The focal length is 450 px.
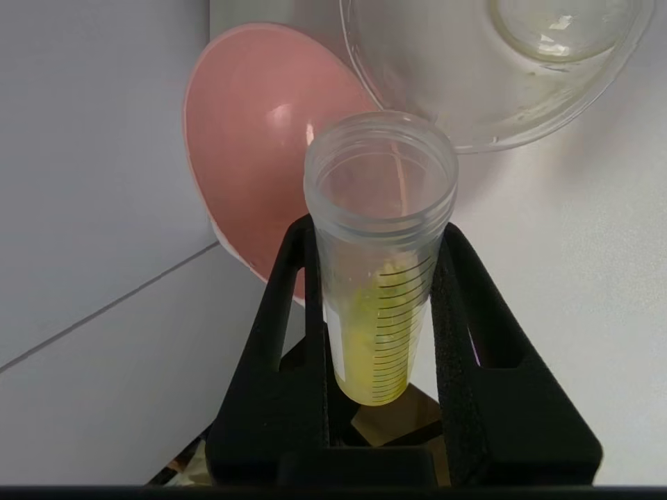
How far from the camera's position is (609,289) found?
9.31 inches

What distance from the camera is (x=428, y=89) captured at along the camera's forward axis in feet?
0.812

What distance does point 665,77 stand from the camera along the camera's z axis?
18.3cm

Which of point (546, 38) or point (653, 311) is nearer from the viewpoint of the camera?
point (546, 38)

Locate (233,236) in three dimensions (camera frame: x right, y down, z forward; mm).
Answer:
(-63, -9, 284)

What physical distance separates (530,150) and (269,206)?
15.9cm

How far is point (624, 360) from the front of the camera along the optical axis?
250 millimetres

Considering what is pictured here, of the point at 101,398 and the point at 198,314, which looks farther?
the point at 198,314

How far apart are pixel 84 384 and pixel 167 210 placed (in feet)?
0.549

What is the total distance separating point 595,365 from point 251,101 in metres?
0.258

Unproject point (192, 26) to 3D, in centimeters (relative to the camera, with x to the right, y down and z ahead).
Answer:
(-9.7, -15.3, 30.3)

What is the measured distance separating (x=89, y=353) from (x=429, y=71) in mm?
343

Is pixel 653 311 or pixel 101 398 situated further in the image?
pixel 101 398

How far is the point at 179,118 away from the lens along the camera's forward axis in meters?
0.335

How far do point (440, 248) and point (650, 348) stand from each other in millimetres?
195

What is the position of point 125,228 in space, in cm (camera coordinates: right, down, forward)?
(-16.1, -1.6, 34.5)

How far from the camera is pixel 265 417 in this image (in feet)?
0.232

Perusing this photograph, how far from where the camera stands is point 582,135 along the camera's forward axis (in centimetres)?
21.1

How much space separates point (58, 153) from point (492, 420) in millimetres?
293

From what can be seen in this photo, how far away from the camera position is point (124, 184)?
324 millimetres

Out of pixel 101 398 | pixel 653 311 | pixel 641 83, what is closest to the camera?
pixel 641 83

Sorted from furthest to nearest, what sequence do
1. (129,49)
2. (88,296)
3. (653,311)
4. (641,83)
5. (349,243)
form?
(88,296)
(129,49)
(653,311)
(641,83)
(349,243)

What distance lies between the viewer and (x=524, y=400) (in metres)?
0.071
